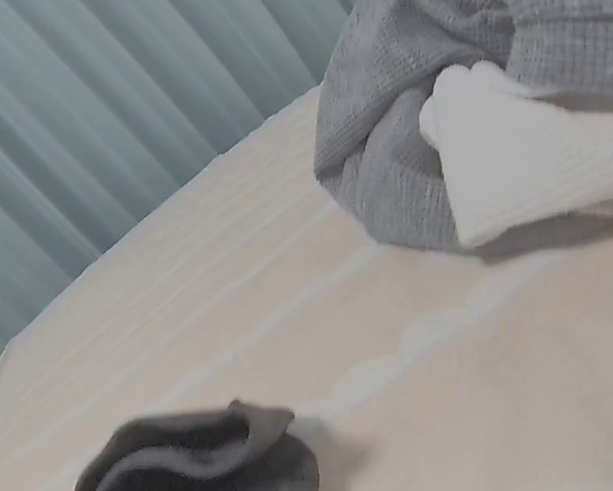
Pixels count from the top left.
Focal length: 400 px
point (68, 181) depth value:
132.2 centimeters
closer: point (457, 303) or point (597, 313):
point (597, 313)
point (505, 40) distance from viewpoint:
17.6 centimeters
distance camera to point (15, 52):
113.3 centimeters
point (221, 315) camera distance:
24.5 centimeters
